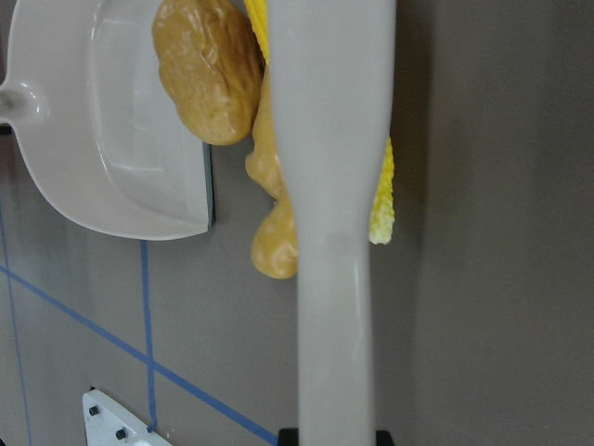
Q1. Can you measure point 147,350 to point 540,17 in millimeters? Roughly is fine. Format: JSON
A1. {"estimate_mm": 417}

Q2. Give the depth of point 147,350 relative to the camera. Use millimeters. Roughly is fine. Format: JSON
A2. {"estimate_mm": 431}

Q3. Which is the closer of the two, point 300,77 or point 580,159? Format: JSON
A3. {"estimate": "point 300,77"}

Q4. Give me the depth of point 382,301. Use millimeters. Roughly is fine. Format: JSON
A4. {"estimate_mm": 248}

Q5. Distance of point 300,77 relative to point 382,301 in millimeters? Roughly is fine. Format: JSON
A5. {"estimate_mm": 156}

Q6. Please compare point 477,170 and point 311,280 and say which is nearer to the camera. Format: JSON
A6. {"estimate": "point 311,280"}

